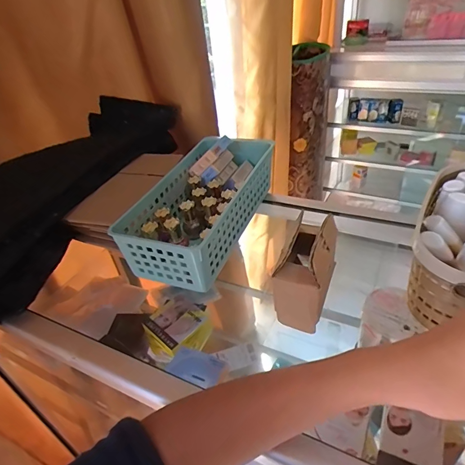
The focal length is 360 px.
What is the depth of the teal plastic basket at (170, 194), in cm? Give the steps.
Edges: (134, 275), (273, 145)
Real size ≈ 29.8 cm
Apparent size = √((273 − 134)² + (275 − 145)²) = 190 px
Distance from the camera = focal length × real size ÷ apparent size = 360 × 29.8 ÷ 190 = 56.5 cm
